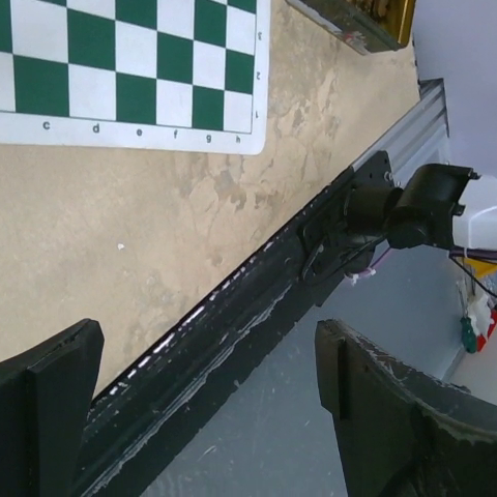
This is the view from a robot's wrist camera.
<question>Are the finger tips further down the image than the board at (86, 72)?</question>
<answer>yes</answer>
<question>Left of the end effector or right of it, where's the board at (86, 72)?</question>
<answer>left</answer>
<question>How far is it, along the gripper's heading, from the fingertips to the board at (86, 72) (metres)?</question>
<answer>0.234 metres</answer>
